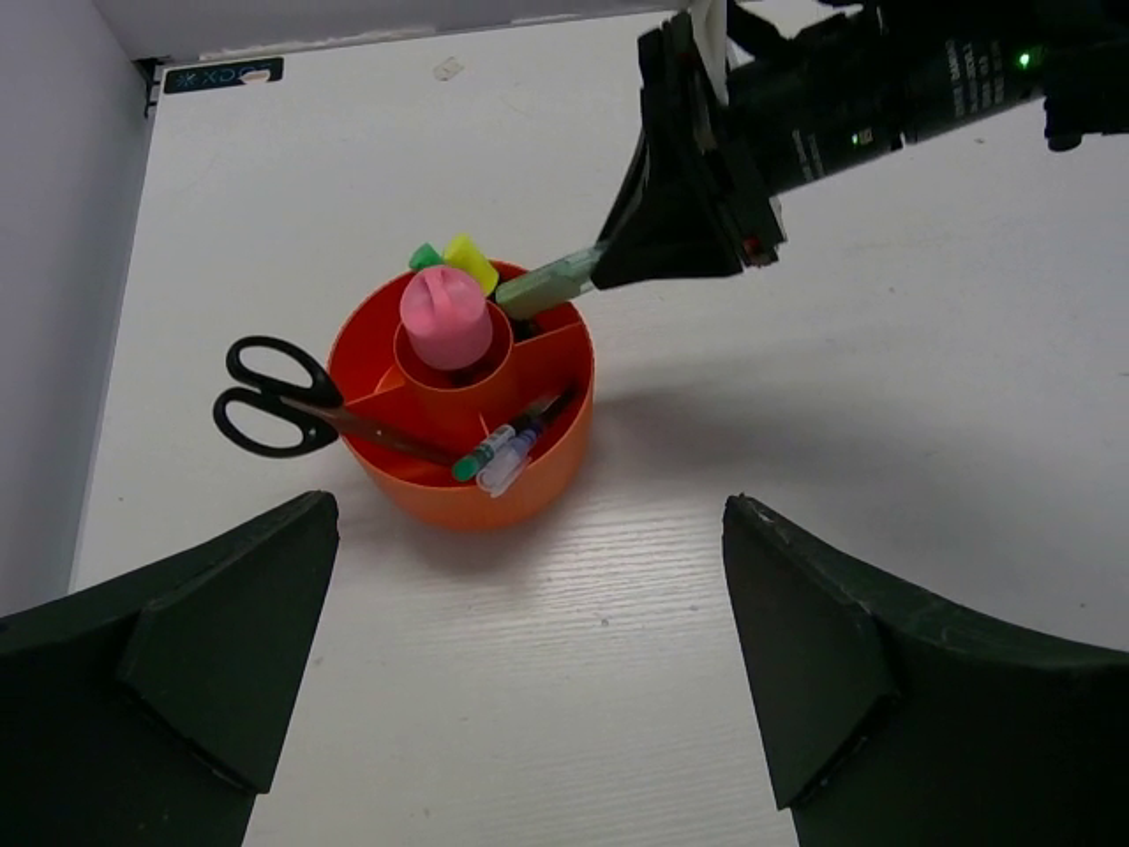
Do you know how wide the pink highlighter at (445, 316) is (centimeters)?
In reality, the pink highlighter at (445, 316) is 3.9 cm wide.
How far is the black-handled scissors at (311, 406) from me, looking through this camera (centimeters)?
The camera is separated from the black-handled scissors at (311, 406) by 35.5 cm.
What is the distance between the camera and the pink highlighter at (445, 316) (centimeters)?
The pink highlighter at (445, 316) lies at roughly 32.2 cm from the camera.
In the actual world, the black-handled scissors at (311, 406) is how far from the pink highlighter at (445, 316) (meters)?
Straight-line distance, the black-handled scissors at (311, 406) to the pink highlighter at (445, 316): 0.091 m.
